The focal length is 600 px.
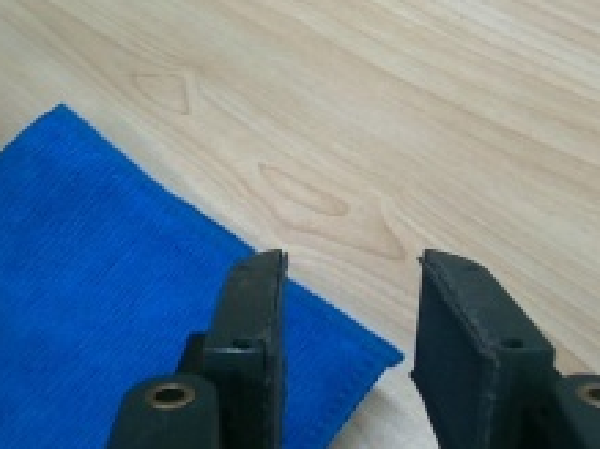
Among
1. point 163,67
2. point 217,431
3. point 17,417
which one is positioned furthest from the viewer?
point 163,67

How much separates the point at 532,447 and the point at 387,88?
0.177 metres

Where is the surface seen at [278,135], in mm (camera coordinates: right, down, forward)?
(-8, -32, 221)

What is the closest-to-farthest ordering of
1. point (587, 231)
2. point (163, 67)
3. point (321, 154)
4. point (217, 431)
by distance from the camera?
point (217, 431)
point (587, 231)
point (321, 154)
point (163, 67)

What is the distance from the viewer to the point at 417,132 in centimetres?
21.9

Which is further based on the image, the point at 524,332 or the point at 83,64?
the point at 83,64

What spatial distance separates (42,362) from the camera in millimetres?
175

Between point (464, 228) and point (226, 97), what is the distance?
0.103 m

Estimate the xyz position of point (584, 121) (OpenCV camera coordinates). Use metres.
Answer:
(0.104, -0.037, 0.219)

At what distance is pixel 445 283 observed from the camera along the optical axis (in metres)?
0.094

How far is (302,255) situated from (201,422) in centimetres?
13.2

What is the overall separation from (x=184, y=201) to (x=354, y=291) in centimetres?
6.8

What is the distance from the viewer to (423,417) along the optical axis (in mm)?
166

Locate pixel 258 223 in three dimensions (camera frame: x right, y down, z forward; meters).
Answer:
(-0.014, 0.000, 0.202)

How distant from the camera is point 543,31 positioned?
24.4cm

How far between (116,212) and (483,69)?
148 mm

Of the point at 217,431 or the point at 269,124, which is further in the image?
the point at 269,124

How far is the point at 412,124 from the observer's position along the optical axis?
0.726 ft

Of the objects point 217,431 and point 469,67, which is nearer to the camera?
point 217,431

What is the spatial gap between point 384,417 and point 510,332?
9.9 cm

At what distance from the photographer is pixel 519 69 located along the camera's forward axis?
23.3 cm

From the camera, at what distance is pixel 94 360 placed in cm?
17.6

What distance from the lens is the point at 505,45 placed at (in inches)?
9.47
